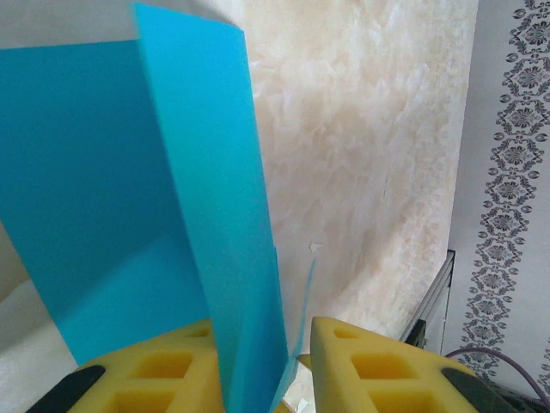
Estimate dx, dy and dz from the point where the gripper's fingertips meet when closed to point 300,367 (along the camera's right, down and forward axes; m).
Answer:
(0.020, 0.070, 0.128)

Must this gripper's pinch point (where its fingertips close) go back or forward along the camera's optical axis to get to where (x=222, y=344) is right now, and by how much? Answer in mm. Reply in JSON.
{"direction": "back", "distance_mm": 18}

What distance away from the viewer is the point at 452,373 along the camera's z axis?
2.46 inches

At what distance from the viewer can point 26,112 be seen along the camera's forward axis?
8.2 cm

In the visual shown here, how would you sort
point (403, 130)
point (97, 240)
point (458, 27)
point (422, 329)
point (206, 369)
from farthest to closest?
1. point (422, 329)
2. point (458, 27)
3. point (403, 130)
4. point (97, 240)
5. point (206, 369)

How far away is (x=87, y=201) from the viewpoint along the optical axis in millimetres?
97

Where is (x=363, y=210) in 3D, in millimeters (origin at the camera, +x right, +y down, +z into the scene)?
(72, 1, 260)

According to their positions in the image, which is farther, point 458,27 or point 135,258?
point 458,27

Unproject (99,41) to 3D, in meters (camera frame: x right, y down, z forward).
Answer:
(-0.047, -0.046, 0.093)

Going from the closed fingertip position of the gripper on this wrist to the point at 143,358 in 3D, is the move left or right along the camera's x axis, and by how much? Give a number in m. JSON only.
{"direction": "left", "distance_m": 0.027}

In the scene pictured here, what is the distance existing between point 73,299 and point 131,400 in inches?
2.02

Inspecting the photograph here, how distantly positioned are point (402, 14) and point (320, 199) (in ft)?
0.560

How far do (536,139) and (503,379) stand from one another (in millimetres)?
471

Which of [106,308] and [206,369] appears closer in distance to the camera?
[206,369]

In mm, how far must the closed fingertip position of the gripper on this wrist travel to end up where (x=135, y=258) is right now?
52

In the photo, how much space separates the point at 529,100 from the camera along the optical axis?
1.682ft

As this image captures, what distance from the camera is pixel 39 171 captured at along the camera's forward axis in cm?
8.7

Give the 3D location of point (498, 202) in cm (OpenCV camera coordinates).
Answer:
(39.7, -1.2, 57.8)

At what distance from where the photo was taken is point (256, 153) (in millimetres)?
143

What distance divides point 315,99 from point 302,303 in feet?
0.395

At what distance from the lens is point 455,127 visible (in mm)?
471

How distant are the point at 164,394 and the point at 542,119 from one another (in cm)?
65.0

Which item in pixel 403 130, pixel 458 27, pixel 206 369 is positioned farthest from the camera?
pixel 458 27

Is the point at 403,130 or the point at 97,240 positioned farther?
the point at 403,130

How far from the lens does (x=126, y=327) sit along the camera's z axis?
0.373 feet

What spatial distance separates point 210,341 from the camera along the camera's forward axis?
7.6 centimetres

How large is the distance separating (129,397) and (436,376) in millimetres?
56
